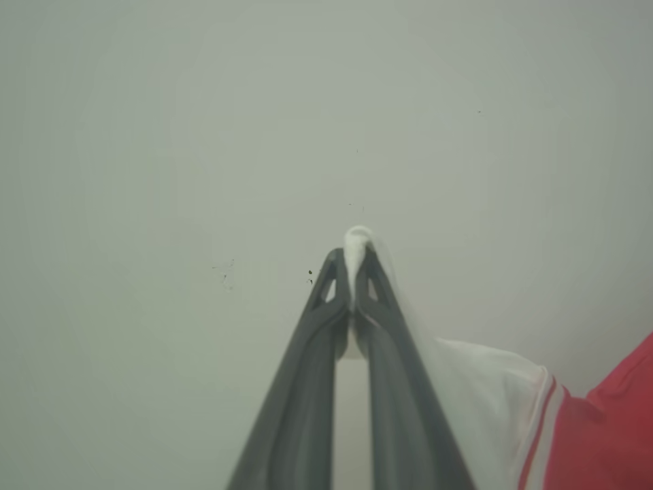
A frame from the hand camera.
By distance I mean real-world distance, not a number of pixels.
The vector from the point at x=165, y=134 to the point at x=432, y=281 has a length of 0.381 m.
The point at x=210, y=30 appears at a camera distance of 0.443 m.
The camera is separated from the point at x=47, y=206 by 0.419 m.
In camera coordinates, the point at x=603, y=330 has a depth of 0.391 m.
The Euclidean distance from the point at x=330, y=115 to the point at x=465, y=66 measures 0.219 m.
The point at x=330, y=115 has a depth from the camera of 0.444 m.
The Euclidean distance from the point at x=210, y=30 to the point at x=603, y=330 measures 0.651 m.
Measured from the camera, the point at x=432, y=281 is 0.391 m away.
